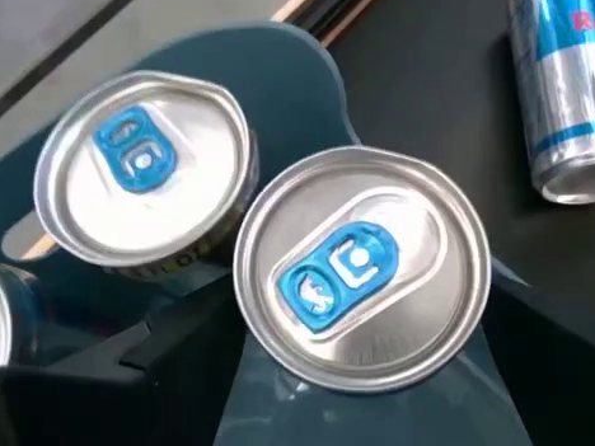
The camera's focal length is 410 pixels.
fingertips to the round silver can tops at <359, 275> (m)	0.030
